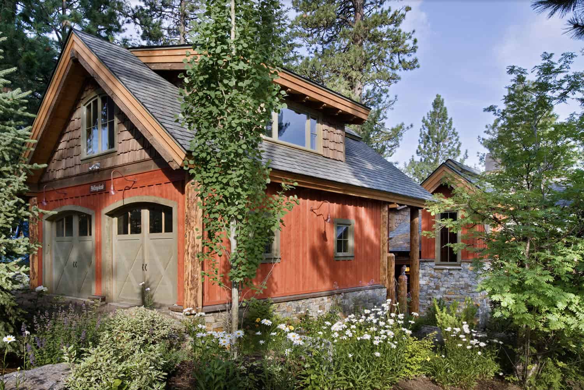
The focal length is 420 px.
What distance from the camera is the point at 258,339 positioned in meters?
7.16

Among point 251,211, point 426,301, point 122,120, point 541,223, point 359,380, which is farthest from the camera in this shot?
point 426,301

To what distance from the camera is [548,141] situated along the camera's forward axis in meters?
6.52

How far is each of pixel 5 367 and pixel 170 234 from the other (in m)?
3.20

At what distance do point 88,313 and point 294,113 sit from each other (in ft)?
21.0

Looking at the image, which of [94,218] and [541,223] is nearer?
[541,223]

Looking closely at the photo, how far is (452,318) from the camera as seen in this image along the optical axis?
6.91m

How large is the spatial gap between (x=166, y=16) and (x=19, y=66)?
11.0m

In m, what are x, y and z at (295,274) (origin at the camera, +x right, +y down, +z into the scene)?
(0.08, 1.78, 9.42)

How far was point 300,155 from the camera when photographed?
33.7 feet

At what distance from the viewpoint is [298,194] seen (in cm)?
952

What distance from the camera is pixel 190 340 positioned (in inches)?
259

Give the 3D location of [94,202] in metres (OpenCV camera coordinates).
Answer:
(-4.56, 0.18, 9.68)

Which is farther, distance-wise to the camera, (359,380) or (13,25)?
(13,25)

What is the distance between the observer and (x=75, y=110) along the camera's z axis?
34.3 ft

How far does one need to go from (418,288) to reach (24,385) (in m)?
10.9

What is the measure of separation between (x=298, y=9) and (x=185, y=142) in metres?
19.0

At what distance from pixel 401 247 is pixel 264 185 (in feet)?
37.3

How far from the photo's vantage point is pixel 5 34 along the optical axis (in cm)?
1611

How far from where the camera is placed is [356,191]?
35.0ft

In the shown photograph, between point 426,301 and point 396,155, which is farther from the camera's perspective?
point 396,155

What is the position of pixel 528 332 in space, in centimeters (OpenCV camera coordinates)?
(360, 209, 639)

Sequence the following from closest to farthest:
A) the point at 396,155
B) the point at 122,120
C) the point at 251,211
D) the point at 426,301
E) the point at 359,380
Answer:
the point at 359,380, the point at 251,211, the point at 122,120, the point at 426,301, the point at 396,155
